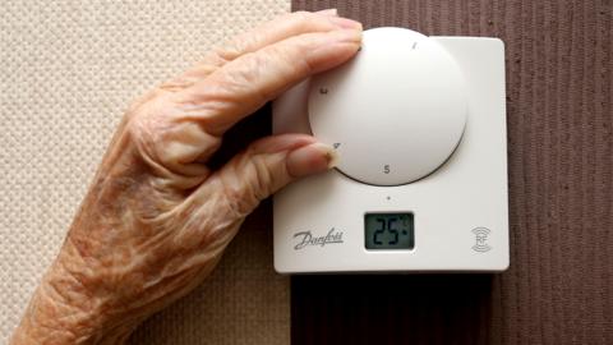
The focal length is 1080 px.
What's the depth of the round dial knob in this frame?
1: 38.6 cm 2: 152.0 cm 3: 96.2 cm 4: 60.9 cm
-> 1
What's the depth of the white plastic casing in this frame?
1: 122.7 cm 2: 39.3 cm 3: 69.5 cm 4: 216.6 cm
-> 2
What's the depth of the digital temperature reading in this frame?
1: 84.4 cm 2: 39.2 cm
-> 2
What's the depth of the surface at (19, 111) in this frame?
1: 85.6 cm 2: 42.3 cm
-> 2
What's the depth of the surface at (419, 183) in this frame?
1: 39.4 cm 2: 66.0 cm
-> 1
